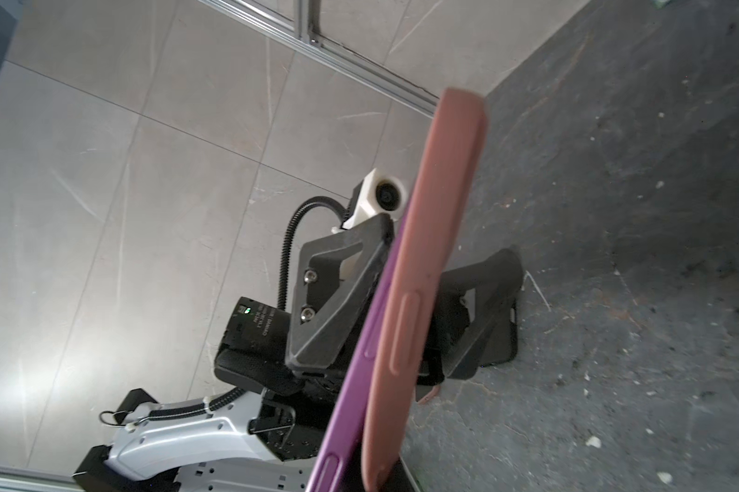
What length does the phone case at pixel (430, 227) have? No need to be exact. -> 3 in
